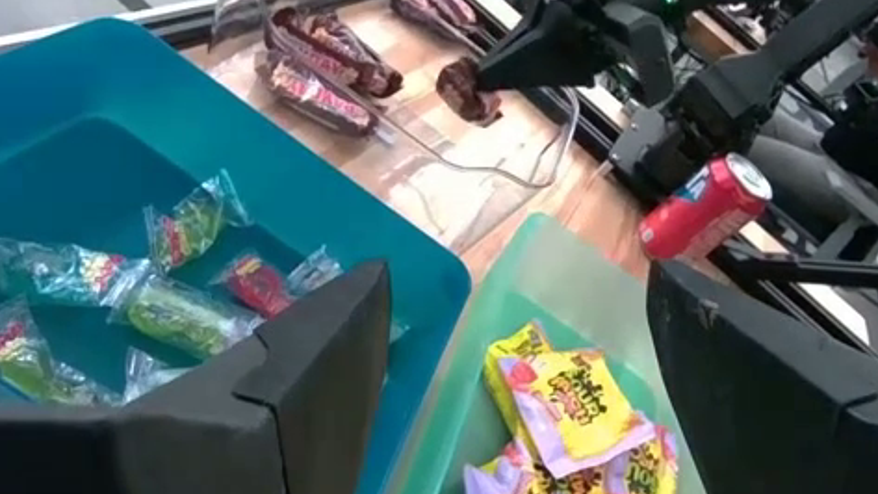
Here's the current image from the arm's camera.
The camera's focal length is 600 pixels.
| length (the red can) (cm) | 12.7 |
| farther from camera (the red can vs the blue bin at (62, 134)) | red can |
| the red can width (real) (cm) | 6.2 |
